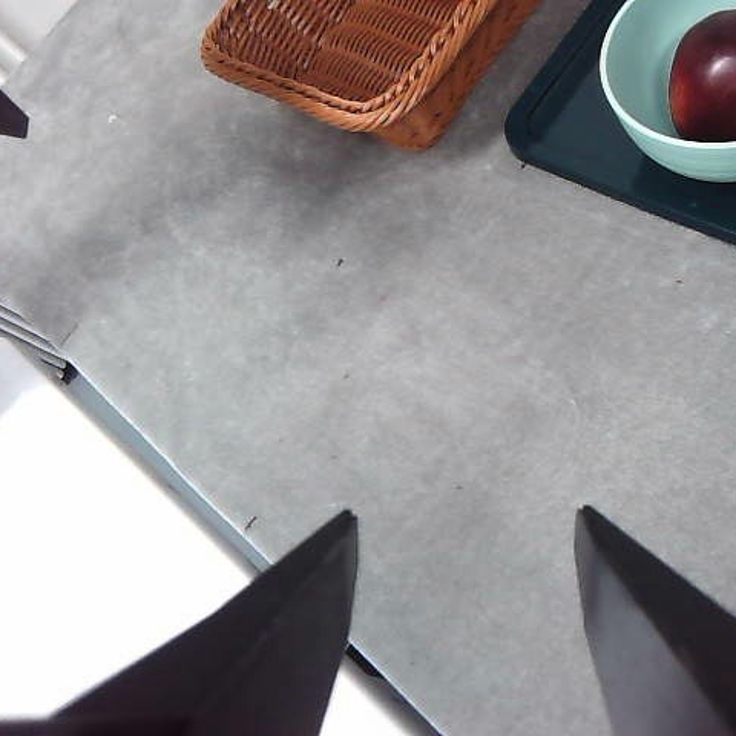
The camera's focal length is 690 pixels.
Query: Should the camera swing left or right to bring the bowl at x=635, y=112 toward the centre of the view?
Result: right
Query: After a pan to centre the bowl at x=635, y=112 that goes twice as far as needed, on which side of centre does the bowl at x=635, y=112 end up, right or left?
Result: left
